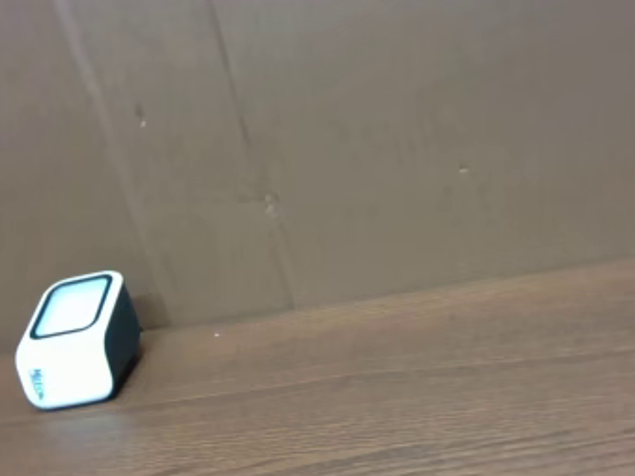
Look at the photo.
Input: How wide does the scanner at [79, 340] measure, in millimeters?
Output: 122 mm
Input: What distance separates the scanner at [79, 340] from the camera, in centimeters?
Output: 54.8 cm
